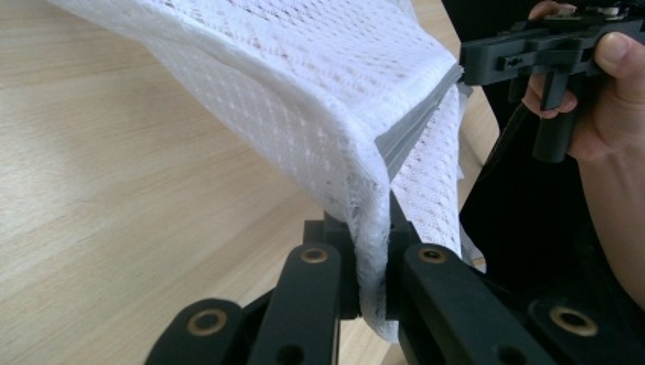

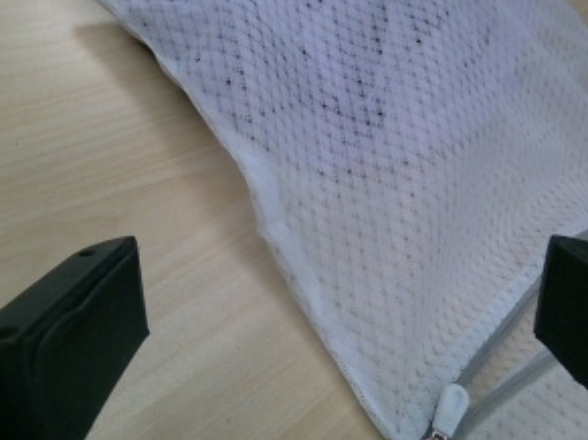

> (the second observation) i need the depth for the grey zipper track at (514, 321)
Approximately 8.1 inches.
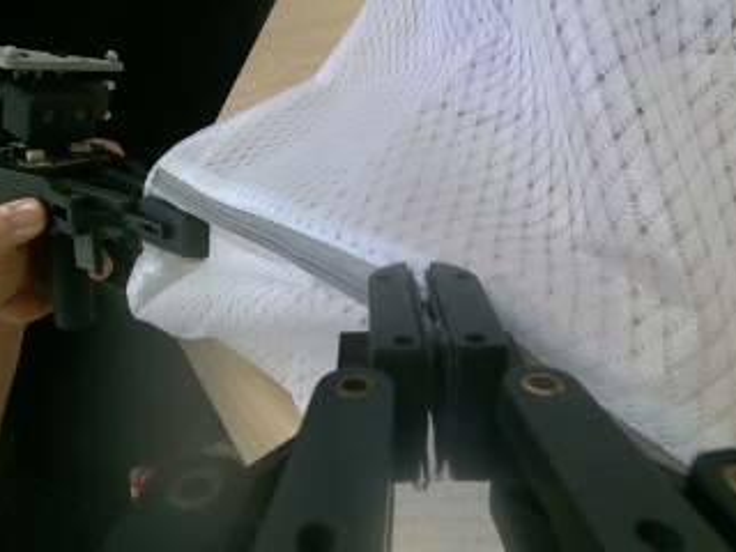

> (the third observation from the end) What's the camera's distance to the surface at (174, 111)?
I'd say 5.5 inches.
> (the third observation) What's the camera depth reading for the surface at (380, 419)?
About 2.4 inches.
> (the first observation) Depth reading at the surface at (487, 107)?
Estimated at 20.1 inches.
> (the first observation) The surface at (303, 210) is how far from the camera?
It's roughly 7.0 inches from the lens.
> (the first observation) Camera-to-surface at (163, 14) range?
Looks like 3.7 inches.
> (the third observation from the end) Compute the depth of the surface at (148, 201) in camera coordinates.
Looks like 4.9 inches.
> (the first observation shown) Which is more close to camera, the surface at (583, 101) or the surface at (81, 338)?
The nearer one is the surface at (81, 338).
